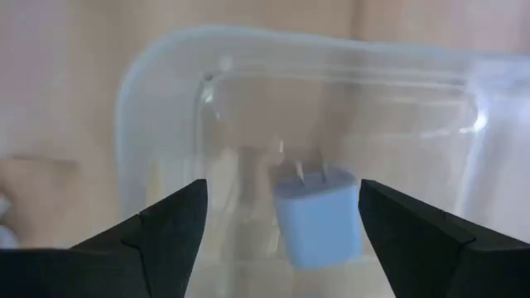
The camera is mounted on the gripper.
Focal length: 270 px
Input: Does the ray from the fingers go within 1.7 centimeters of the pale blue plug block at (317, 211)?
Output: no
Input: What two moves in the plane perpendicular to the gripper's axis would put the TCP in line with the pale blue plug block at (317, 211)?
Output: right by 1.8 centimeters / down by 2.7 centimeters
